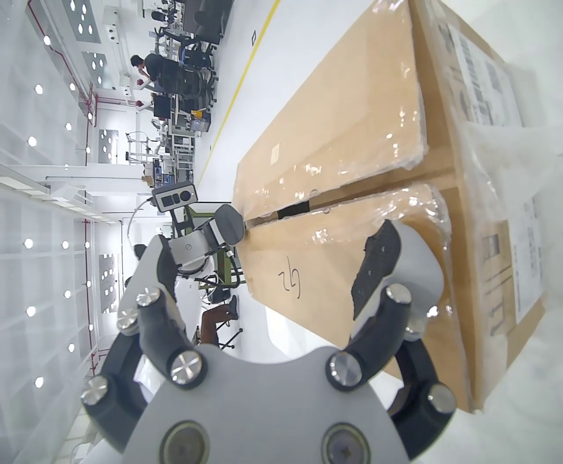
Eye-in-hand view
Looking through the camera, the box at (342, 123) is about 138 mm away.
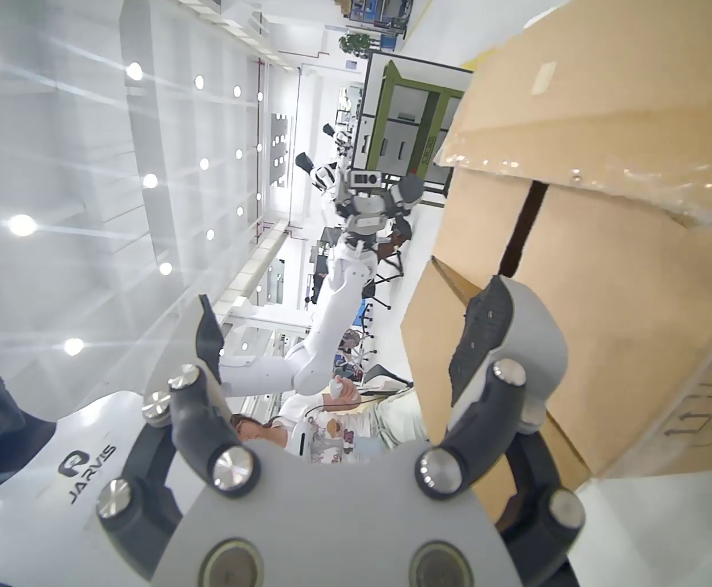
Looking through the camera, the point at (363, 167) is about 1884 mm away.
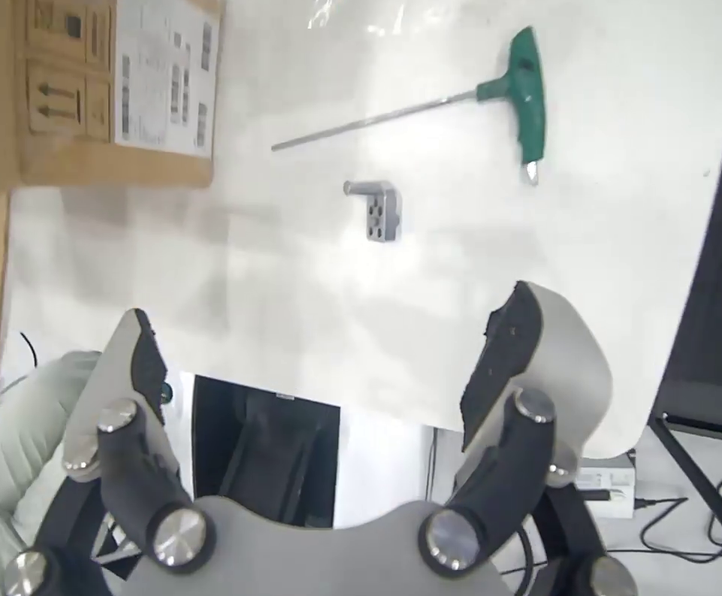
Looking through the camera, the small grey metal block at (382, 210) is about 254 mm away.
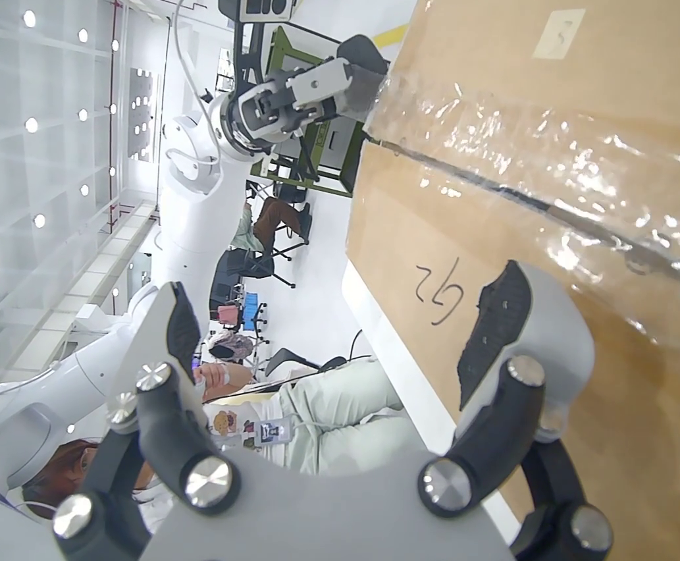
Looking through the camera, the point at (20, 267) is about 4428 mm away.
